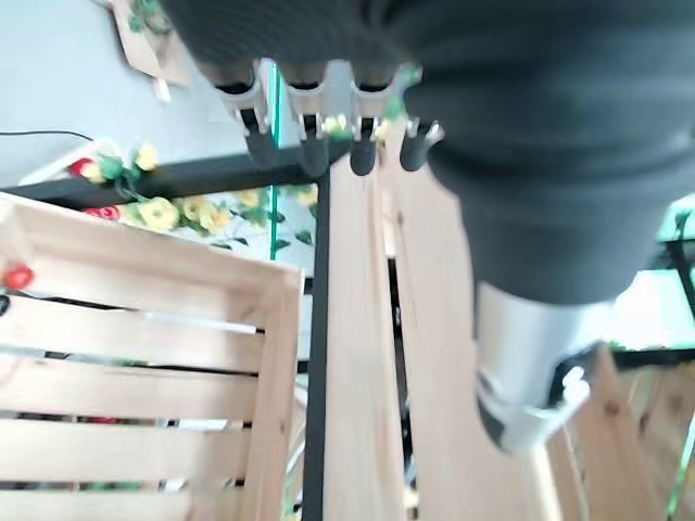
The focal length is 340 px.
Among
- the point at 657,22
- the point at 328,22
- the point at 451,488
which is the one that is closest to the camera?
the point at 657,22

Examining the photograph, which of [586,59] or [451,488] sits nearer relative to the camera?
[586,59]

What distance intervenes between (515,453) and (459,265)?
0.12 metres

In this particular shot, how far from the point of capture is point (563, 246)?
62 mm

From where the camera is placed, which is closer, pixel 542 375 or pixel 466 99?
pixel 466 99

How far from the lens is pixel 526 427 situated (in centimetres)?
9.3

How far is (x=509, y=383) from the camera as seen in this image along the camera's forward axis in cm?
8.8

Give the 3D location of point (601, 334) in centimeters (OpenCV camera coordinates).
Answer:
(5.4, 1.2, 7.6)

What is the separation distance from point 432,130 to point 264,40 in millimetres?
80

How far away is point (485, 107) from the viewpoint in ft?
0.18

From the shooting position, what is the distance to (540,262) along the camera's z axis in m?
0.07

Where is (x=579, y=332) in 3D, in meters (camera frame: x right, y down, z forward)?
(0.048, 0.011, 0.073)

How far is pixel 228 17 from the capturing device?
7.4 cm

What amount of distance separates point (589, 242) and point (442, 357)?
0.13 metres

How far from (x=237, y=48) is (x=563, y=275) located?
0.288ft

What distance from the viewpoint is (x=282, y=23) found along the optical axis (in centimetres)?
7.2

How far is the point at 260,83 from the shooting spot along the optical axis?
125 mm

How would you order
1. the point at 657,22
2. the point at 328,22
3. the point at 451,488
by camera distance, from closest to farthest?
the point at 657,22, the point at 328,22, the point at 451,488

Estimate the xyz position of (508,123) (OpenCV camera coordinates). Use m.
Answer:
(0.024, -0.024, 0.053)

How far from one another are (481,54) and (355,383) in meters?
0.17

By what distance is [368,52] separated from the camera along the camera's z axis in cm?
7.4

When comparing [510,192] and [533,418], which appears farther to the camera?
[533,418]

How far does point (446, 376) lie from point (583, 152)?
0.467ft
